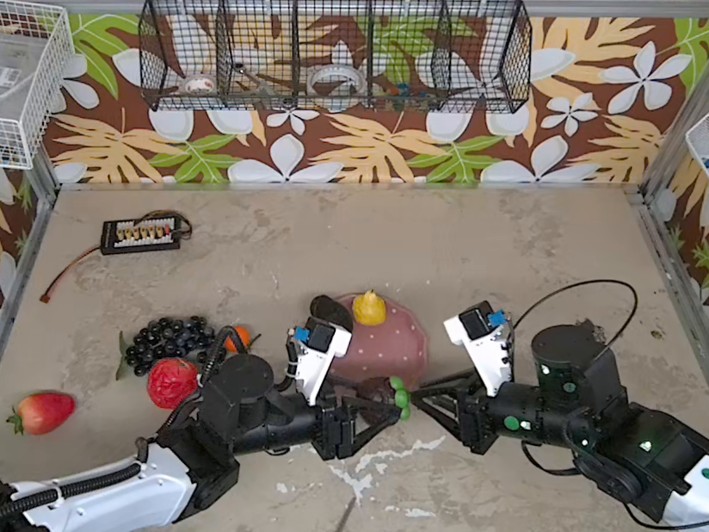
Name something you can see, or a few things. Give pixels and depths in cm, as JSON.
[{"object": "black wire basket", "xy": [224, 41], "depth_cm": 98.4}]
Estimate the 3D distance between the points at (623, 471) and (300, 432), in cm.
32.0
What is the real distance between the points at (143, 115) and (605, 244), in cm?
86.8
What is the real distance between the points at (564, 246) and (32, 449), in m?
0.935
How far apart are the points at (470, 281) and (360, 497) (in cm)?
42.0
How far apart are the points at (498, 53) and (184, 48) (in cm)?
49.5
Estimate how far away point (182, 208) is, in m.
1.186
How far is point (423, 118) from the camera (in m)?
1.146
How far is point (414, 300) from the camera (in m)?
1.061
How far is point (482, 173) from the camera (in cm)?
125.5
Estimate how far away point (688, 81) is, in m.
1.082
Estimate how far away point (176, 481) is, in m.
0.590
